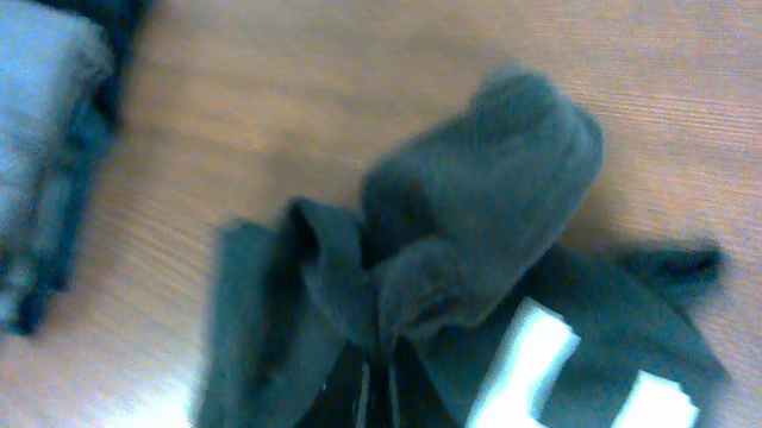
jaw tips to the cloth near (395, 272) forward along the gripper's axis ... 7 cm
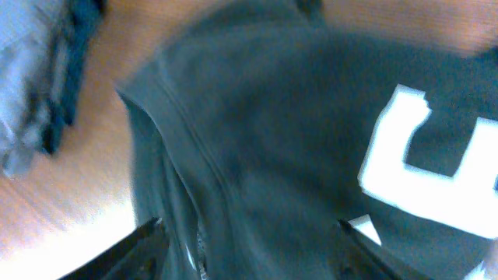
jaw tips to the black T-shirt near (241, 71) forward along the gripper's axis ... 7 cm
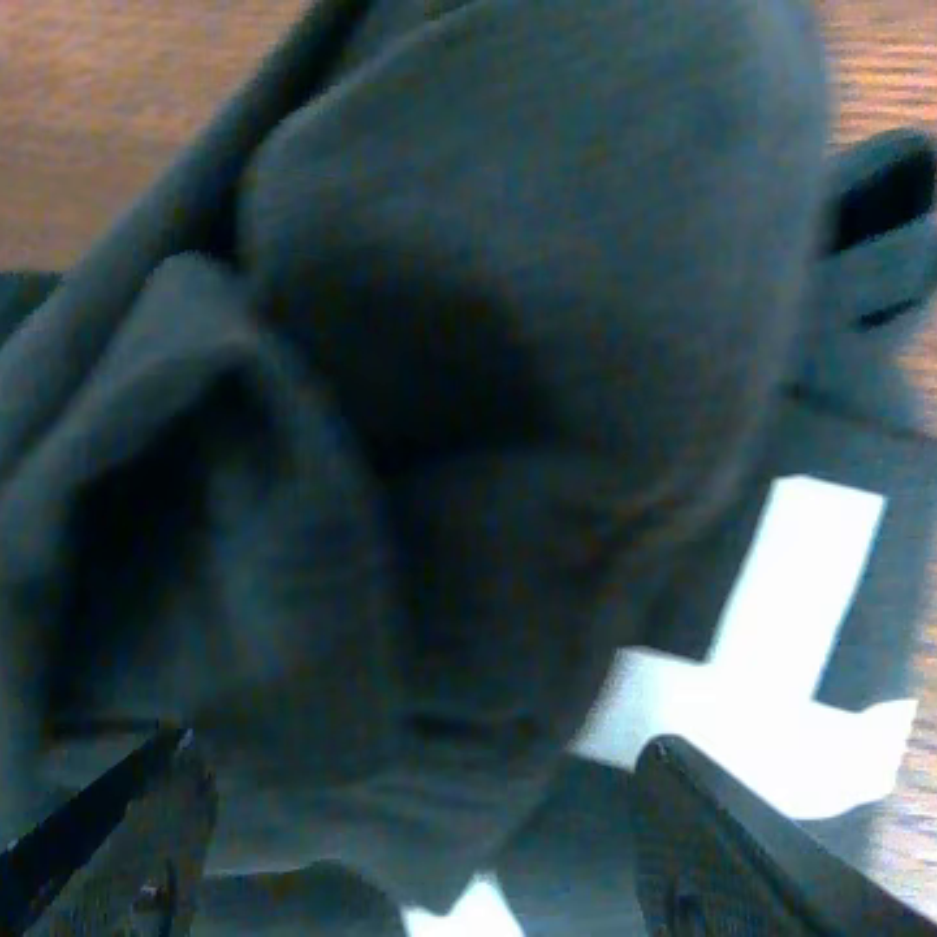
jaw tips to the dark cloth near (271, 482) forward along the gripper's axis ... 3 cm
